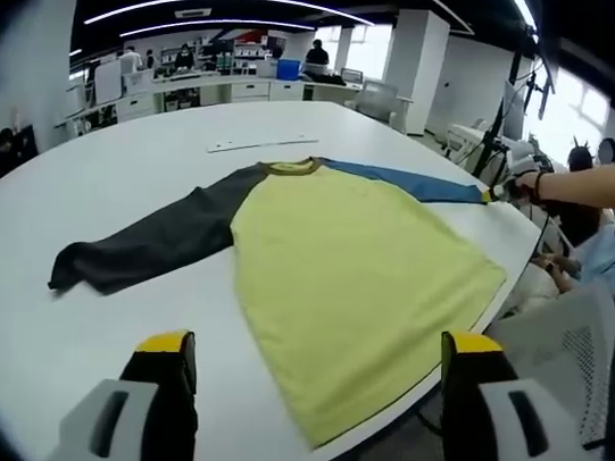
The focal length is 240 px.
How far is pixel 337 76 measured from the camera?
2.54 metres

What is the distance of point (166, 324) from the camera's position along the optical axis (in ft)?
0.63

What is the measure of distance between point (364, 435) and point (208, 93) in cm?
502.0

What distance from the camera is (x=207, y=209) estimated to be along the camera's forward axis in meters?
0.33

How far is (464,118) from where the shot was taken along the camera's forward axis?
3.71 metres

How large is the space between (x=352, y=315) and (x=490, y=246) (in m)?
0.32

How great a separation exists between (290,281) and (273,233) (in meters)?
0.08

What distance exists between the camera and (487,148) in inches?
30.07

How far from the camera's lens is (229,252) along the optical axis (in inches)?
10.90

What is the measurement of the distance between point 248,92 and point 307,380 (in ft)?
8.19

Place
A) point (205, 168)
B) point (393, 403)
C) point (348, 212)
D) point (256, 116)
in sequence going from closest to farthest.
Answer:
point (393, 403), point (348, 212), point (205, 168), point (256, 116)

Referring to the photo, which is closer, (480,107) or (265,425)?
(265,425)

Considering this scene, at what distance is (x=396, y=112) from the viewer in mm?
2736

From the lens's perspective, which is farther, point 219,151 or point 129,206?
point 219,151

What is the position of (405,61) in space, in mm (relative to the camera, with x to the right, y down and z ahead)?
(1782, -3162, 3387)

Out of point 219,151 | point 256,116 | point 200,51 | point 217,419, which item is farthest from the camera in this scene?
point 200,51

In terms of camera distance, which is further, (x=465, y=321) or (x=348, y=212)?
(x=348, y=212)

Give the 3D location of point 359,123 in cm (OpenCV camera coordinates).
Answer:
(20.9, -43.6, 89.0)

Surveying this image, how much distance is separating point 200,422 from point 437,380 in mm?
214

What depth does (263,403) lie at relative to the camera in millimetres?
153

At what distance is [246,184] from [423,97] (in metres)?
4.70

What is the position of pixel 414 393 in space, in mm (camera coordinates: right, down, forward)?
(95, 148, 164)

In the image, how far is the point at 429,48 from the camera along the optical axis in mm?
2987
